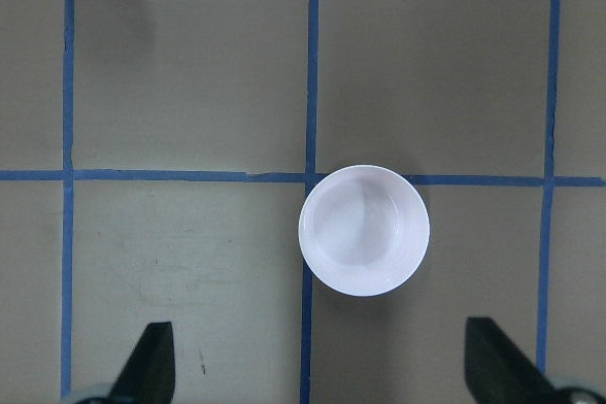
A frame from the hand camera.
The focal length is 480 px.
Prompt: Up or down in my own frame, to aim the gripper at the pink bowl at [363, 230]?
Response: Down

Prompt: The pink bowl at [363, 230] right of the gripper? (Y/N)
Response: Y

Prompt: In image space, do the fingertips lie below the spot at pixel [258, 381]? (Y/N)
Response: N

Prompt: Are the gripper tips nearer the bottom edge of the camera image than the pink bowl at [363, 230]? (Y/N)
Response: Y

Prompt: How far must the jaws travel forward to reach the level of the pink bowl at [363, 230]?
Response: Approximately 0.307 metres

